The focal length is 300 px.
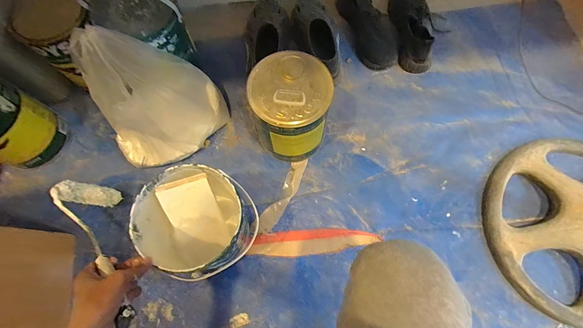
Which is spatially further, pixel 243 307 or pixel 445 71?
pixel 445 71

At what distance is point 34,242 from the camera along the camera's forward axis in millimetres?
595

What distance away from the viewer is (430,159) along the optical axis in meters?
0.73

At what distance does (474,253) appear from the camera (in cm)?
64.8

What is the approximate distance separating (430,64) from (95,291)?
0.85 metres

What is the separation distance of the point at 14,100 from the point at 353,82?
0.72 metres

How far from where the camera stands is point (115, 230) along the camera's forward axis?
0.69 metres

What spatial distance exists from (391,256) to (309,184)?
0.42 m

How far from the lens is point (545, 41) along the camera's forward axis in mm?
828

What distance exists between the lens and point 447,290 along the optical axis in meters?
0.28

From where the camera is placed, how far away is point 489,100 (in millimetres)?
767

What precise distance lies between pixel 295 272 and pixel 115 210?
0.42m

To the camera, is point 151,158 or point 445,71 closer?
point 151,158

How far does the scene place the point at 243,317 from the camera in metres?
0.62

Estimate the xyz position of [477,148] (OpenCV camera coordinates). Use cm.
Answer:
(45.9, -3.8, 72.7)

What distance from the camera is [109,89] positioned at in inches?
21.45

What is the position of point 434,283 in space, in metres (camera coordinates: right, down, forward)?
(0.139, 0.116, 0.285)

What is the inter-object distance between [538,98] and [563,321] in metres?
0.53

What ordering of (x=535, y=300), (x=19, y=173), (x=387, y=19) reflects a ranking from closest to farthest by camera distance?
(x=535, y=300) < (x=19, y=173) < (x=387, y=19)

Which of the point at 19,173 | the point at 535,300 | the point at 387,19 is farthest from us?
the point at 387,19

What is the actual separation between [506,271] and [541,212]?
0.17 meters

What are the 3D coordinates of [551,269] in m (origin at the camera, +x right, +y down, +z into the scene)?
(0.572, 0.232, 0.642)

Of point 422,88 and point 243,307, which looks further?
point 422,88
